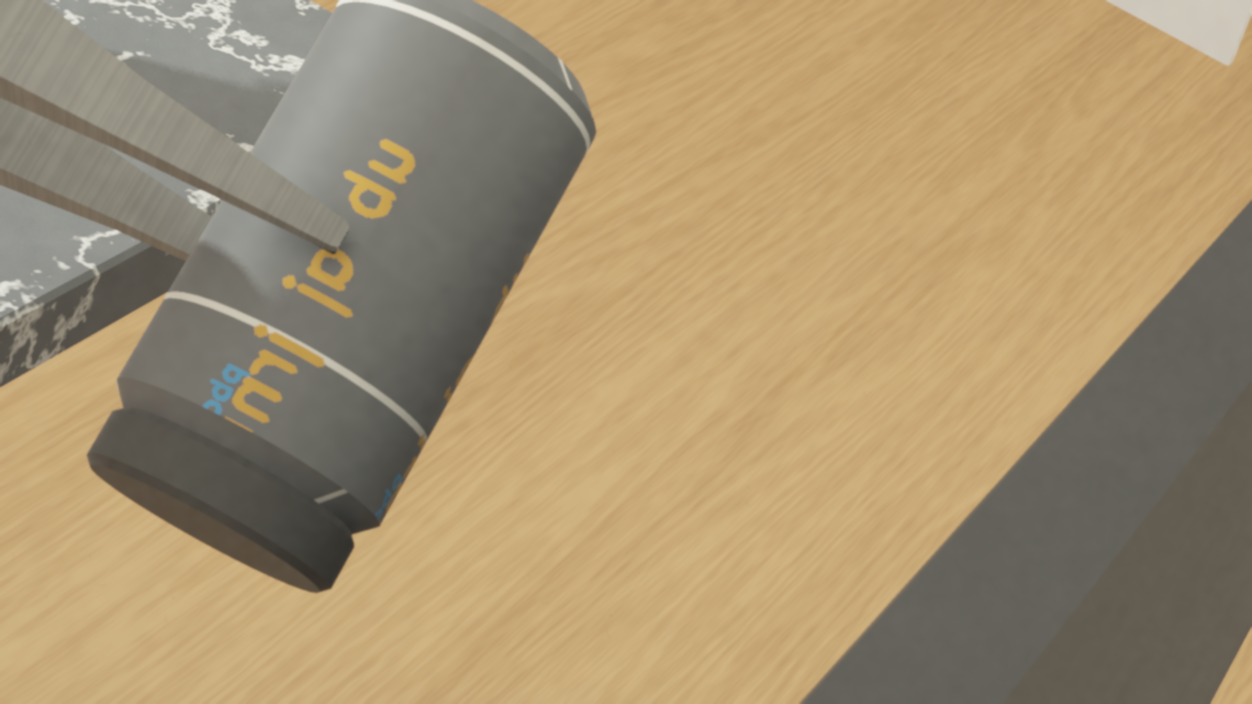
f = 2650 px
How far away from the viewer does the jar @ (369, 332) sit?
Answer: 0.59 m
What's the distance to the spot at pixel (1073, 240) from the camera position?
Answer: 3.08 m
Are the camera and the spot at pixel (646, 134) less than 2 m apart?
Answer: no
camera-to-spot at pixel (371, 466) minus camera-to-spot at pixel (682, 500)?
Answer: -1.85 m
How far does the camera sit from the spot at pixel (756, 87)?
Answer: 3.17 m
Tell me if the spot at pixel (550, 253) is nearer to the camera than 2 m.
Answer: no
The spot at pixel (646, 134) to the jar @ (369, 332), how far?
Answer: 2.42 m
